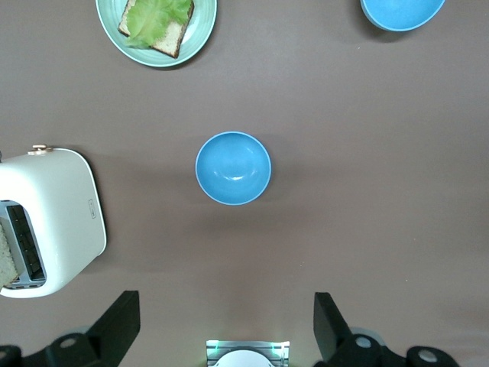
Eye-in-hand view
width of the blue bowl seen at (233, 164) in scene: 13.5 cm.
